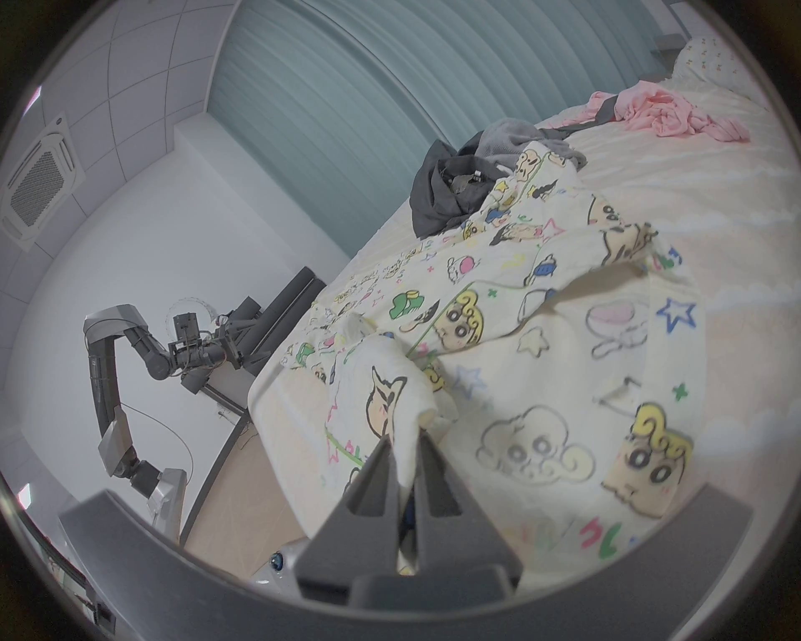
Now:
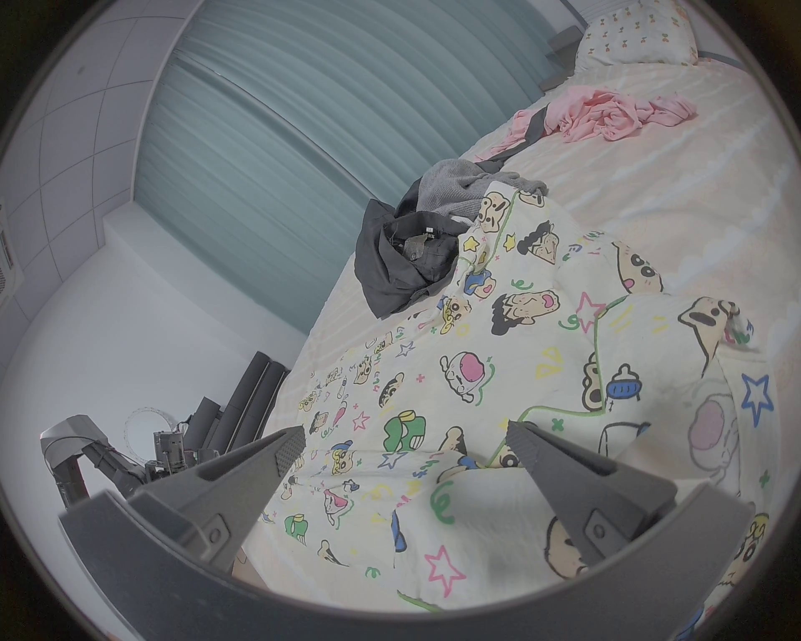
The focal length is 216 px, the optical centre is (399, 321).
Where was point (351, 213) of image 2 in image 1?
[419, 151]
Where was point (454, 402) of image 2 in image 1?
[446, 284]
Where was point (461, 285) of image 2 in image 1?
[483, 215]
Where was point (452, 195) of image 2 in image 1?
[503, 148]
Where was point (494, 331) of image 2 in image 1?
[491, 243]
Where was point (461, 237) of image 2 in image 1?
[497, 181]
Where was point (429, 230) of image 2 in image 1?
[477, 174]
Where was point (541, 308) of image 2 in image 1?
[530, 235]
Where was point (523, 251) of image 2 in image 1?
[536, 196]
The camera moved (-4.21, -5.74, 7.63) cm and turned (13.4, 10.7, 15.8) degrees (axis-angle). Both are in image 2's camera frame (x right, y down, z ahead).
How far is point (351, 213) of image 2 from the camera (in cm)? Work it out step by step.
Same point in image 1: (419, 151)
Lens distortion: too large to triangulate
Depth ≈ 143.8 cm
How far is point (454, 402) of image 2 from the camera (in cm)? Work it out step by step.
Same point in image 1: (446, 284)
Lens distortion: small
Without the rotation = (446, 284) rotated by (-13.4, -10.7, -15.8) degrees = (400, 329)
Disparity in y = 329 − 402 = -73 px
Pixels from centre = 329 − 321 = 8 px
Depth = (focal length × move down − pixels from centre × move ahead) ÷ disparity = (216 × (-5.74) − 8 × 7.63) ÷ (-73) = (-1239.84 − 61.04) ÷ (-73) = -1300.88 ÷ (-73) = 17.8 cm
